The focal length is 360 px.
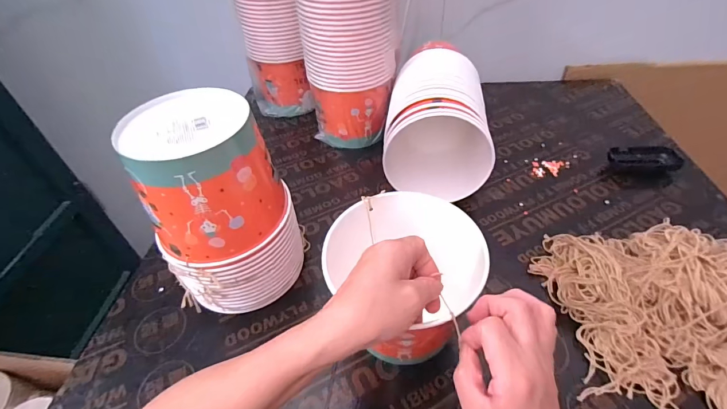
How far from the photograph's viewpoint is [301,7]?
22.53 inches

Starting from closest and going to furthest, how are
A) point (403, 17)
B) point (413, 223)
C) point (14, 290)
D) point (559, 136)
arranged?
point (413, 223) < point (559, 136) < point (403, 17) < point (14, 290)

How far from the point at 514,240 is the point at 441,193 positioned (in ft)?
0.598

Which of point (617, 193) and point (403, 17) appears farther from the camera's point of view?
point (403, 17)

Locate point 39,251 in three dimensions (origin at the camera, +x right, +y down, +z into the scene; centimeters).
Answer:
(-107.9, 15.7, 119.5)

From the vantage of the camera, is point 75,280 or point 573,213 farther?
point 75,280

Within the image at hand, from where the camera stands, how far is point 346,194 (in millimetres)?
634

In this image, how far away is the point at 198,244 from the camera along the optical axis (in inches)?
14.89

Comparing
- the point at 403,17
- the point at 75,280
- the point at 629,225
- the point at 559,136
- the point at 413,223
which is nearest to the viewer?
the point at 413,223

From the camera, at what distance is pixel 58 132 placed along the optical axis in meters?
1.153

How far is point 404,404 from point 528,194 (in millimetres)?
395

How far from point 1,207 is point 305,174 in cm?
98.6

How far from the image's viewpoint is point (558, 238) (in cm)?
51.5

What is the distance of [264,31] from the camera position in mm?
684

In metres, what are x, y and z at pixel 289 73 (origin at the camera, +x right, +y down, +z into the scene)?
(-0.158, -0.279, 0.765)

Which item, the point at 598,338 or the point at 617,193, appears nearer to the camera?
the point at 598,338

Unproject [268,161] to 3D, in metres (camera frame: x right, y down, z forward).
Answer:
(-0.106, -0.048, 0.402)

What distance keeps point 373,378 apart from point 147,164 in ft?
1.056

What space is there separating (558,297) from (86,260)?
166.9cm

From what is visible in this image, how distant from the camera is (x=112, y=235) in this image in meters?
1.509

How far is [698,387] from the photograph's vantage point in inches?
14.79

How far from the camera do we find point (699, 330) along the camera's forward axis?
388mm

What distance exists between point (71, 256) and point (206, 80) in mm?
839
